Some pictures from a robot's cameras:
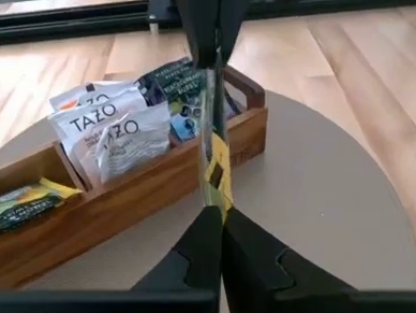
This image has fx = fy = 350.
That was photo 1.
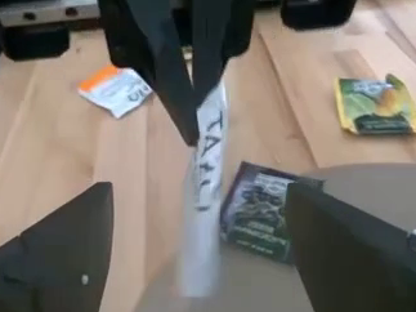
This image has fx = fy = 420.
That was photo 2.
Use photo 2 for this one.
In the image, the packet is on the right.
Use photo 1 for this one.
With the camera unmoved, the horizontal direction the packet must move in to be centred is right.
